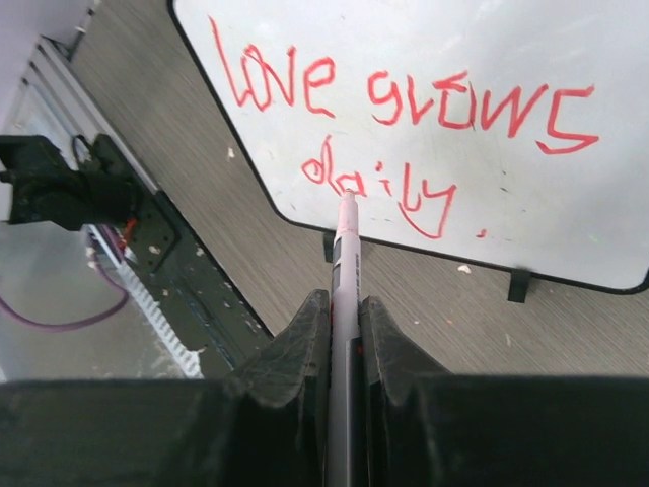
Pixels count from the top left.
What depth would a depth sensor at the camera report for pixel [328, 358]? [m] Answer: Approximately 0.110 meters
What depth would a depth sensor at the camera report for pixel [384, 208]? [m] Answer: Approximately 0.329 meters
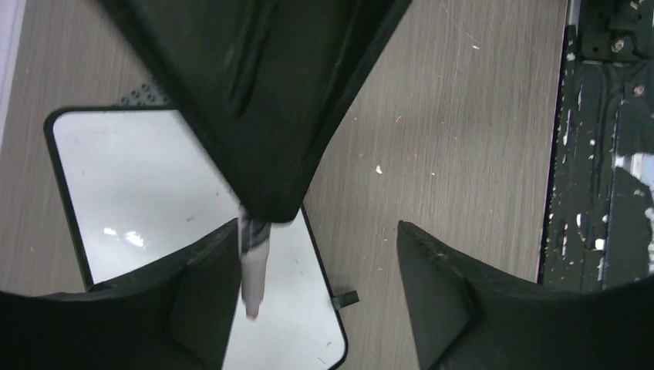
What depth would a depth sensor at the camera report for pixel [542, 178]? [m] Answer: Approximately 0.377 meters
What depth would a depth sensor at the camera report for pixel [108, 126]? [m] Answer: Approximately 0.266 meters
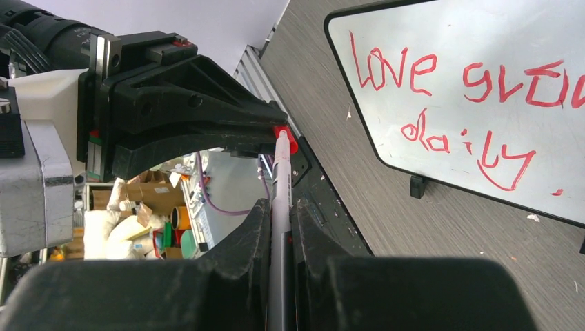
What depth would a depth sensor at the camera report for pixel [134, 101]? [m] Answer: Approximately 0.137 meters
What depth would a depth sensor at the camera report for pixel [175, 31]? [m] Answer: Approximately 0.676 meters
